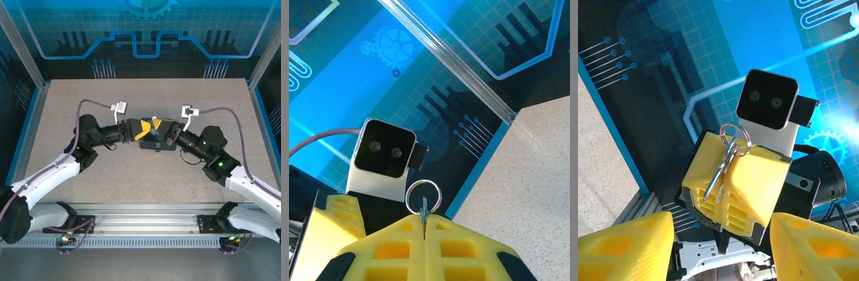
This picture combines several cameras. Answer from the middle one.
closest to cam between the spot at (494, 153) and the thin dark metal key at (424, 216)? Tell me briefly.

The thin dark metal key at (424, 216), by the look of it.

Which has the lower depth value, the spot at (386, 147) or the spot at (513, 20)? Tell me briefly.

The closer one is the spot at (386, 147).

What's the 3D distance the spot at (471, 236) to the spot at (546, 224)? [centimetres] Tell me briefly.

Around 46.3 centimeters.

